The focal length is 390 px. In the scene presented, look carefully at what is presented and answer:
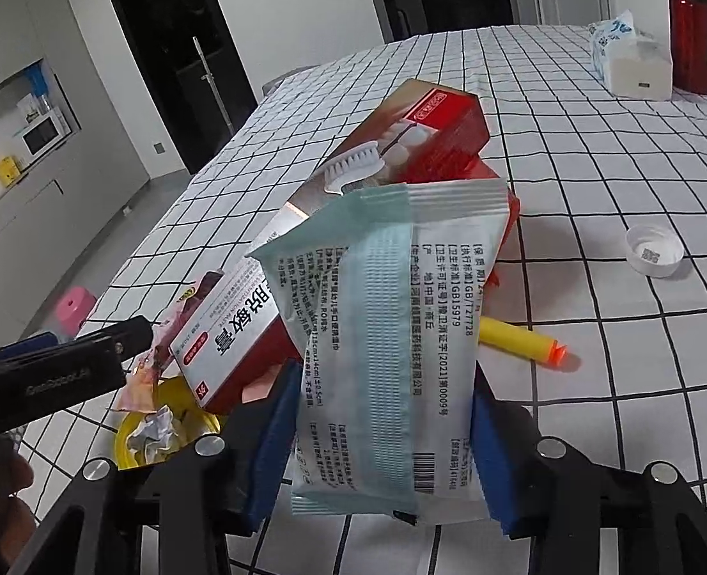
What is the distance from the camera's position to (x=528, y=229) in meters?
0.239

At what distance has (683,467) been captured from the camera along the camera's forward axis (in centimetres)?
10.9

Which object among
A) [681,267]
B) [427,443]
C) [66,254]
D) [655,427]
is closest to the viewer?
[427,443]

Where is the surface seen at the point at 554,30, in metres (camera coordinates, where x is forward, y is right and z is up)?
(0.689, 0.463, 0.609)

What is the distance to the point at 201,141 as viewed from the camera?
288.3cm

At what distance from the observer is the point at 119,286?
1.173 feet

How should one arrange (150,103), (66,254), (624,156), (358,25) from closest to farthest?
(624,156), (358,25), (66,254), (150,103)

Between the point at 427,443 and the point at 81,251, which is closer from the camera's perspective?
the point at 427,443

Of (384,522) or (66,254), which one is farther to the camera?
(66,254)

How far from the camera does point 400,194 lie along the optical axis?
0.102m

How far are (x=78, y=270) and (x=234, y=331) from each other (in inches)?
113.26

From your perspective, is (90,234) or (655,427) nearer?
(655,427)

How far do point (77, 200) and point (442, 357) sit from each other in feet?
10.026

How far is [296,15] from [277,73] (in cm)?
40.1

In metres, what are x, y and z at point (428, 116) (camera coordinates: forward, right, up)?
(0.185, 0.038, 0.088)

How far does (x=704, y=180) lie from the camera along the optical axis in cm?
21.9

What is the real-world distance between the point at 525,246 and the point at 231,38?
2.494 meters

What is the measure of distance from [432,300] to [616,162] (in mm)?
287

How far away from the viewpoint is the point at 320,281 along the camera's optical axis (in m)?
0.104

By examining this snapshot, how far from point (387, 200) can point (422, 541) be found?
129 millimetres

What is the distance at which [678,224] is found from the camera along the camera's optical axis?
0.654 feet

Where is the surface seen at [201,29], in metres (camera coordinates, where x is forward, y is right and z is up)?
(2.486, -1.266, 2.055)

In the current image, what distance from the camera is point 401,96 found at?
0.204 meters
